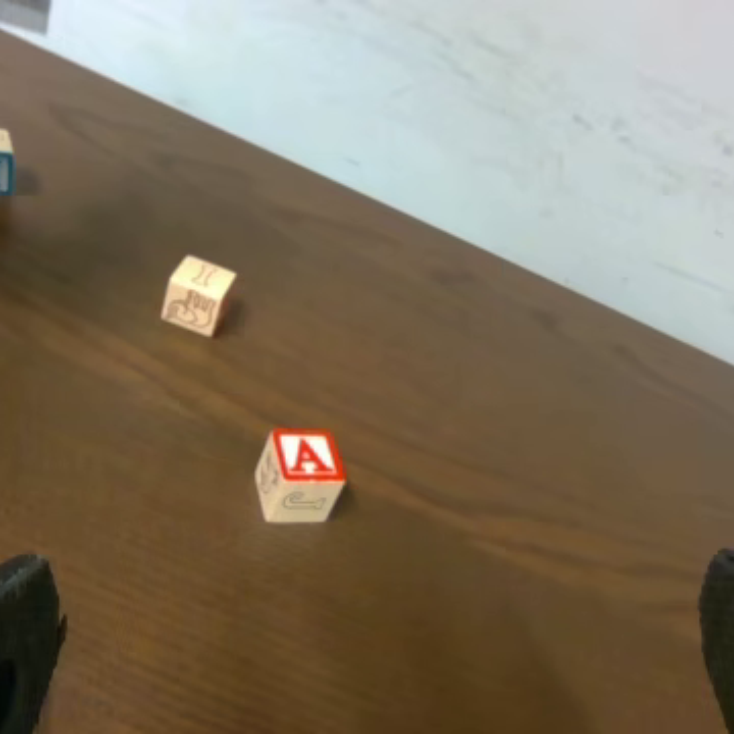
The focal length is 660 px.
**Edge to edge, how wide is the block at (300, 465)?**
Around 0.042 m.

